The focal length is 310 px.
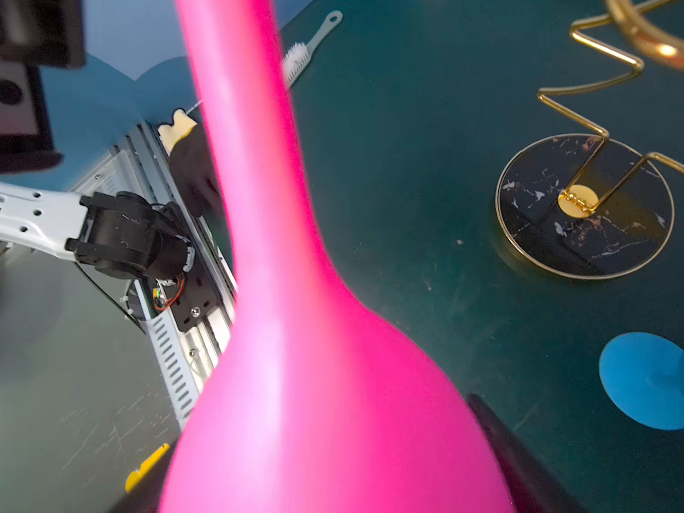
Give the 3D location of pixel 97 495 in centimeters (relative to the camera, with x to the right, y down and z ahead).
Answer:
(-31.6, 28.8, 40.9)

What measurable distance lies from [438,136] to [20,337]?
2.460ft

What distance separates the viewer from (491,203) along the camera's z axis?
36.9cm

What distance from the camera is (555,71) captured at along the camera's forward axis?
389mm

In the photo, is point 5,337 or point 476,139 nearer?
point 476,139

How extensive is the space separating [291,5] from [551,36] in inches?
17.32

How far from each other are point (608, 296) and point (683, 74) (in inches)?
10.35

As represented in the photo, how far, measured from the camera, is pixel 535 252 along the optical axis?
12.75 inches

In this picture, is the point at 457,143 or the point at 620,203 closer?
the point at 620,203

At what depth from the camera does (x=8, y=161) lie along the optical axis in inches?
3.01

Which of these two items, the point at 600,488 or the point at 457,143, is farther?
the point at 457,143

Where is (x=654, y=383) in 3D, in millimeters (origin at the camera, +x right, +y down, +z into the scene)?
(280, 106, 287)

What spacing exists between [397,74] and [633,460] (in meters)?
0.492

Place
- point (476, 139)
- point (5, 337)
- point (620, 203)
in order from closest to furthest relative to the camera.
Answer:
point (620, 203) < point (476, 139) < point (5, 337)

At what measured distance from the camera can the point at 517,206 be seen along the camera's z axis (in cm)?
34.0

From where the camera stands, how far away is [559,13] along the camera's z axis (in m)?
0.408

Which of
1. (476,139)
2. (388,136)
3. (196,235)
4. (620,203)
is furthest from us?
(196,235)

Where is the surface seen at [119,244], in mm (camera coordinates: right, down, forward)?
(-248, -13, 337)

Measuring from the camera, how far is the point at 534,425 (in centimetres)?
30.5

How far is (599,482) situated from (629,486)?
0.021 m

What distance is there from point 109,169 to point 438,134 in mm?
612

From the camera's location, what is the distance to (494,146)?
0.386 metres

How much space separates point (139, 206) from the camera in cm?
35.3
